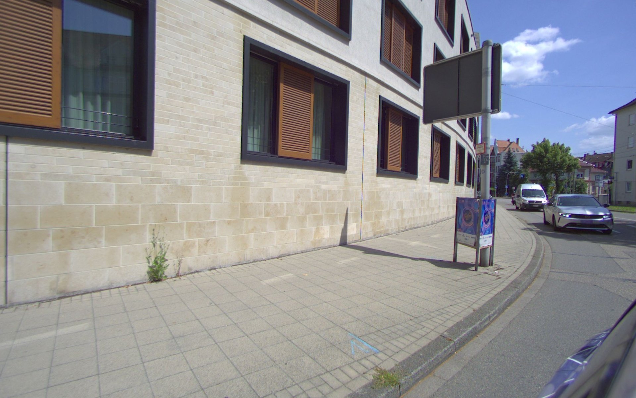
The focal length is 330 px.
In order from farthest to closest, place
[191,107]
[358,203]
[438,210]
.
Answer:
[438,210] → [358,203] → [191,107]

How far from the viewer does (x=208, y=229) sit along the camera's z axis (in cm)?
531

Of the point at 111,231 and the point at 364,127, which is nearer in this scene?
the point at 111,231

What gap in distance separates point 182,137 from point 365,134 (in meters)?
4.86

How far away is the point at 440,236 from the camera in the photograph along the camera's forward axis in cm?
946

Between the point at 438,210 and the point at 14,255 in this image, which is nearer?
the point at 14,255

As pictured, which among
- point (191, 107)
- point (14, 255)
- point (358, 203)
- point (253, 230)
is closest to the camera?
point (14, 255)

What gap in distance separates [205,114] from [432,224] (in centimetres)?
997

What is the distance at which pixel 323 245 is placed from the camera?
7.36 meters

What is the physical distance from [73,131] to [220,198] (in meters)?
2.15

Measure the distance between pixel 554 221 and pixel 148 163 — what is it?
51.1 ft

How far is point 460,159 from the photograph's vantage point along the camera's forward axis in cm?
1871

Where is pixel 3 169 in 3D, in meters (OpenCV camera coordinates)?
(-3.37, -0.26, 3.57)

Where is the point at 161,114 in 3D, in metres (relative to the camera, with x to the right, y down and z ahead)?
(-2.18, -1.10, 4.70)

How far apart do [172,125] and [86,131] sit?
1053mm

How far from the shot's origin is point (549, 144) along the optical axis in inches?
2550

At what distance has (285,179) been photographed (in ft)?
21.3

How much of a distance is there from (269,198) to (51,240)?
129 inches

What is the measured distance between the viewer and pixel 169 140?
4.83m

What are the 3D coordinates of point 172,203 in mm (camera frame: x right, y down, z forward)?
(-2096, 117, 4890)

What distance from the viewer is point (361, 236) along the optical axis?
851cm

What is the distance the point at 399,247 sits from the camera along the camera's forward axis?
24.9ft

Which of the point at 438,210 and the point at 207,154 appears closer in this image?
the point at 207,154
